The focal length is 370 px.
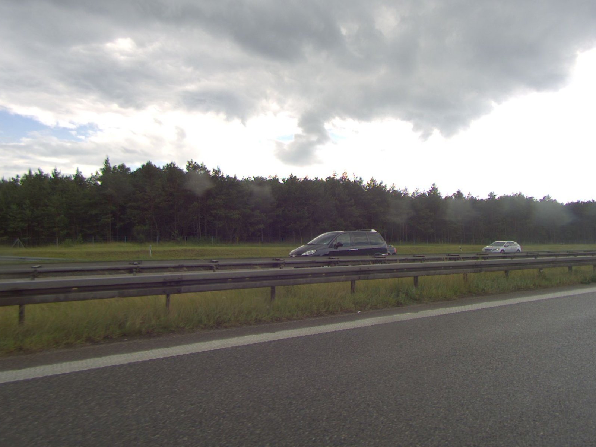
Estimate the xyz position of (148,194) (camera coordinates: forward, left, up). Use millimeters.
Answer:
(51953, 21467, 3997)

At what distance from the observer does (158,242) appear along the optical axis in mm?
45490

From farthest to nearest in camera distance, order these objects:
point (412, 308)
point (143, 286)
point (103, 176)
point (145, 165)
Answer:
point (145, 165) > point (103, 176) > point (412, 308) > point (143, 286)

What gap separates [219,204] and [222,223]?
18.4 ft

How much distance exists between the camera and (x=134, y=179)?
55060mm

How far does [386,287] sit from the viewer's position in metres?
8.43

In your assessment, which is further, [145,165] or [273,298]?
[145,165]

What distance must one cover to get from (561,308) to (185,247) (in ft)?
118

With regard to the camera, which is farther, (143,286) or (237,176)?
(237,176)

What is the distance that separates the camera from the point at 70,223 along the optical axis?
5108 cm

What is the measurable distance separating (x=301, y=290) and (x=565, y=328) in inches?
175

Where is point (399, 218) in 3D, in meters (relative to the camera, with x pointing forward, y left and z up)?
(68.67, -18.76, 0.92)

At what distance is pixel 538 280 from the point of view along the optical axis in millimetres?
10735

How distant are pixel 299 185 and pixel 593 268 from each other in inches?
2018

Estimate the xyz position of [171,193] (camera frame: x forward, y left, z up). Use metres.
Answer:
(51.53, 17.95, 4.13)

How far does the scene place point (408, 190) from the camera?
3077 inches

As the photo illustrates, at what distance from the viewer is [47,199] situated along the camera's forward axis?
4438 cm

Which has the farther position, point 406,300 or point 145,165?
point 145,165

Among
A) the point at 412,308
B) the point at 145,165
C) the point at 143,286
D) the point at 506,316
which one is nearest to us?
the point at 143,286

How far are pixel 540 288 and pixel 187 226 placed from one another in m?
61.2

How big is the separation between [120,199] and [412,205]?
5491 cm

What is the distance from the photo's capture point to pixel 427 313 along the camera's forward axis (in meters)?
6.72

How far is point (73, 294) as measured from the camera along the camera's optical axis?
4957 mm
